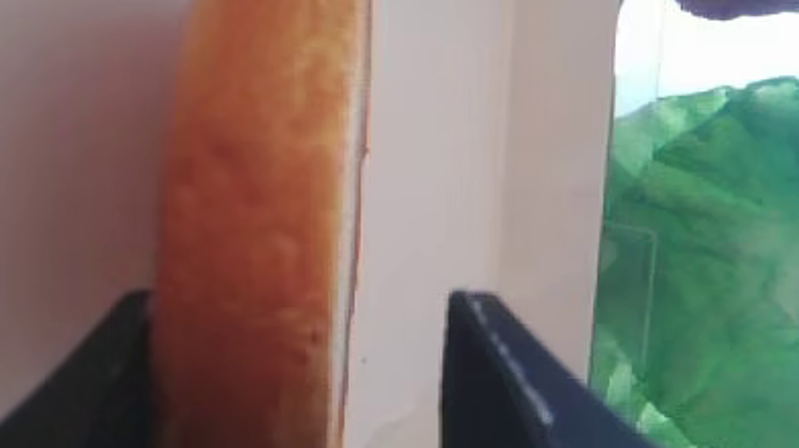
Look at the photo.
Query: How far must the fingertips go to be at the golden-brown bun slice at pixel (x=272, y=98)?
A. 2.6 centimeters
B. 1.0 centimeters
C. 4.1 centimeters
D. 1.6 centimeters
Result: C
